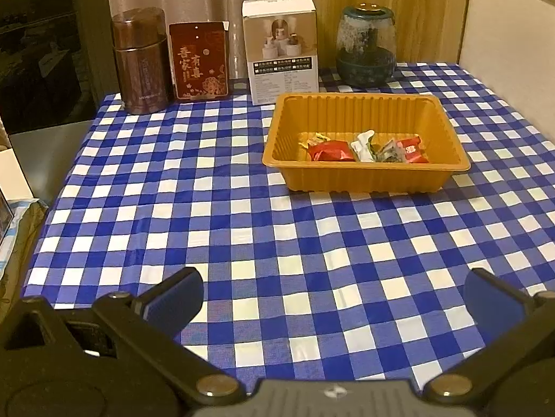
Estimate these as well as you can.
Prompt: From the viewpoint of someone looking out from the camera, is the brown canister on their left or right?
Response: left

Prompt: Assuming x increases rightward, does the brown canister have a larger x-coordinate than the image's centre pixel?
Response: no

